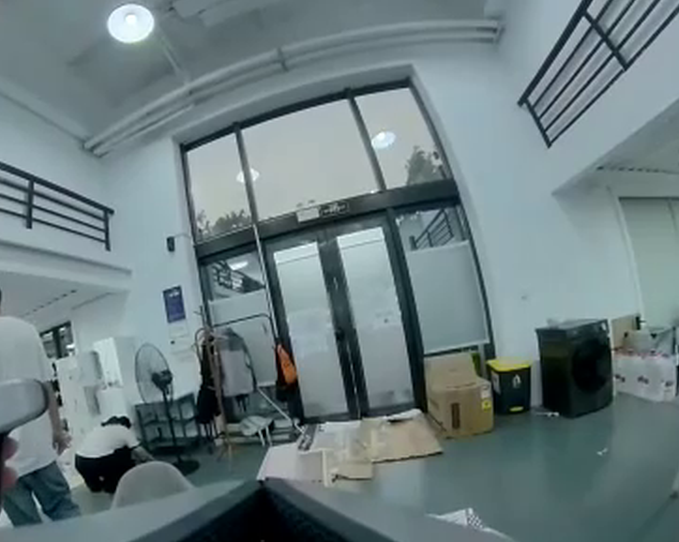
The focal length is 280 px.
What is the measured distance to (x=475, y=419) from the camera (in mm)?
2219

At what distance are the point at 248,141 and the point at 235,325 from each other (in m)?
2.520

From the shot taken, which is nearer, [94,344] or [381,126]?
[94,344]

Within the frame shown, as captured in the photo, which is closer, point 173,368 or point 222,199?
point 173,368

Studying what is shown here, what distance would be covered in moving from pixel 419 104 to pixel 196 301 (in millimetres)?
3762

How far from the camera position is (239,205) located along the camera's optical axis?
3556 millimetres

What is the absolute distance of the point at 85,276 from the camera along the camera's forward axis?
2.489m

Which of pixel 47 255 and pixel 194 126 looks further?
pixel 194 126

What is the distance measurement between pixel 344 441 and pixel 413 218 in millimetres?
2547

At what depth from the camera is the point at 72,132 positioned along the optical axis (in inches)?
112.07

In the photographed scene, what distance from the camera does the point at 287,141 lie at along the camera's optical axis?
12.197ft

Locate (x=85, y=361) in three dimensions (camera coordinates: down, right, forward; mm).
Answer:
(993, -3219, 2565)

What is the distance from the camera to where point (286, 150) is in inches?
145.23

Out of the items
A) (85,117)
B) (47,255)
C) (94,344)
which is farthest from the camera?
(85,117)

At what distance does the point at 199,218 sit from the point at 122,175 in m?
1.416

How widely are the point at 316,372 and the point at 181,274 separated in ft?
6.556

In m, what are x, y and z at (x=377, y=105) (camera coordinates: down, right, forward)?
(-2.184, 0.562, 3.754)

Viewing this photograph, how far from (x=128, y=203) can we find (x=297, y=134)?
2464 mm

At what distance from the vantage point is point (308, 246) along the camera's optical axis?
336.9 cm

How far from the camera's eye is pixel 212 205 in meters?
3.583

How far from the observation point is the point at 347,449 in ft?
7.310

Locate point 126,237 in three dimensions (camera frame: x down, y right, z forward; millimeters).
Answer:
(-605, -2789, 3202)

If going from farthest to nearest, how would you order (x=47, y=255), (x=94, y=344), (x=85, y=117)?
(x=85, y=117), (x=94, y=344), (x=47, y=255)
